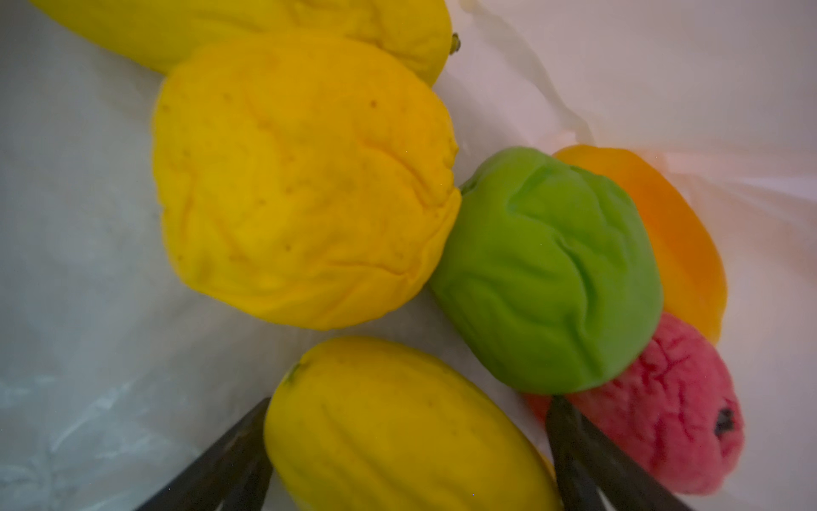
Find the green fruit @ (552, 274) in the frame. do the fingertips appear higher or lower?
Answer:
Lower
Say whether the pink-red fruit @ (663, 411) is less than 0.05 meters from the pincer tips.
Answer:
No
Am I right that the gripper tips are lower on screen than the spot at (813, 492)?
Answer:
No
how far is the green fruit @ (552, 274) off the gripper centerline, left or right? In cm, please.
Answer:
3.7 centimeters to the right
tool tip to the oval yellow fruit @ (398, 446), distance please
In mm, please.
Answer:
Approximately 29 millimeters
